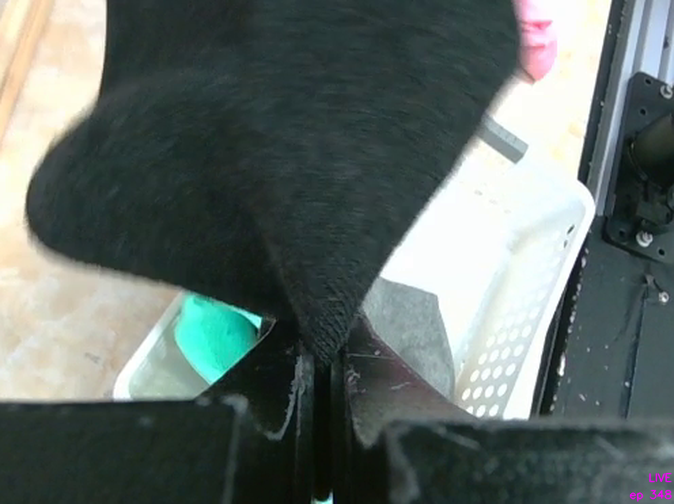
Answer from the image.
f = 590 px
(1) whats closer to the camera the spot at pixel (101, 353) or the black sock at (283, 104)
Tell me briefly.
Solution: The black sock at (283, 104), by the look of it.
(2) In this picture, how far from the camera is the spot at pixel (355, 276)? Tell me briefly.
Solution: 10.0 cm.
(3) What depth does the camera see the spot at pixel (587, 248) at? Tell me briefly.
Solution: 51.3 cm or so.
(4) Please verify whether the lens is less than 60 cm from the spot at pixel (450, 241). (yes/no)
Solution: Yes.
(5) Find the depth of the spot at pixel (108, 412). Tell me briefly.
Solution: That's 3.4 cm.
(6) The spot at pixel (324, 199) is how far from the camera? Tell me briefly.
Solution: 9.6 cm.
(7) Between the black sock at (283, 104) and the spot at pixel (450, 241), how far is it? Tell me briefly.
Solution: 40.1 cm
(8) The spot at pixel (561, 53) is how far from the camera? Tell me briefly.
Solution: The spot at pixel (561, 53) sits about 58.2 cm away.
